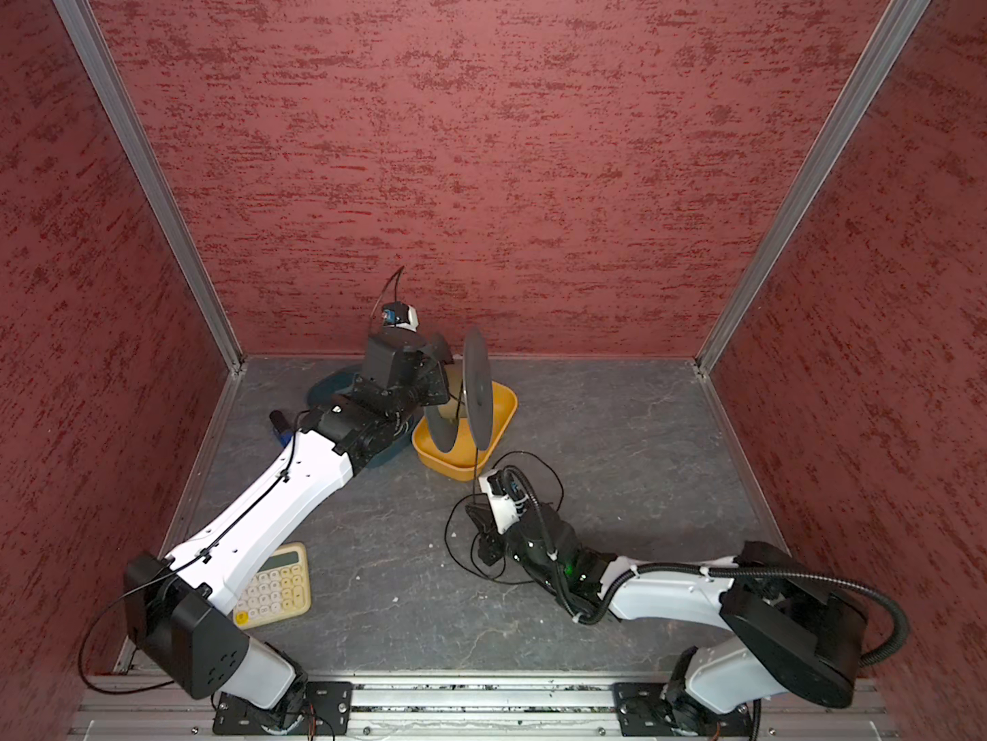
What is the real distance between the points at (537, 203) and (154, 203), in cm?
72.4
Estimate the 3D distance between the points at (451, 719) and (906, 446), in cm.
79.1
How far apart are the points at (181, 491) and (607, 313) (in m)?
1.030
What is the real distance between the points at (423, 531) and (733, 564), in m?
0.567
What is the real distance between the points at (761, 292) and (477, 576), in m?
0.850
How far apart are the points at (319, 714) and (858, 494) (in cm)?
92.8
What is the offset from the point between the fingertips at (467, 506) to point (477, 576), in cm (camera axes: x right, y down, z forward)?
1.9, 12.8, 2.4
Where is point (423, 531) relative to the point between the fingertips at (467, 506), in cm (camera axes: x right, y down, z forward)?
-8.1, 6.8, 10.1
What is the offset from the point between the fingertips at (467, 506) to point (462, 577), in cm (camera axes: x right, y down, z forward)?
-0.8, 13.8, 5.2
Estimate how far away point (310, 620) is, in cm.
84.8
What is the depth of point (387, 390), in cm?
55.3
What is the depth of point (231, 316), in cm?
118.5
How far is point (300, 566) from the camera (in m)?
0.886
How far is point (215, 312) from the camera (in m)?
1.142
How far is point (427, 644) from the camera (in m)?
0.823
